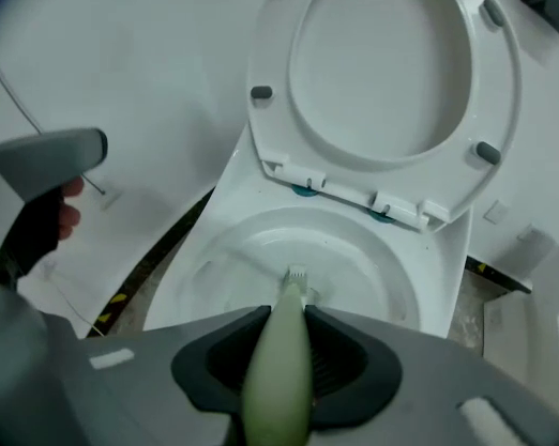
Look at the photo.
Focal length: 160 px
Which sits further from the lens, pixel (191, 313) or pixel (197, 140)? pixel (197, 140)
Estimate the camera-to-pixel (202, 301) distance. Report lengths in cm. Maybe 24.0 centimetres.
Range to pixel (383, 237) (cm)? Approximately 21.5 centimetres.
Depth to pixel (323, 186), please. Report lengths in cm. Somewhere near 25.2 centimetres.
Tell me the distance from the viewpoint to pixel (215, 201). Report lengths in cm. Looks like 26.2 centimetres.
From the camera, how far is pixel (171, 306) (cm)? About 17.9 centimetres.
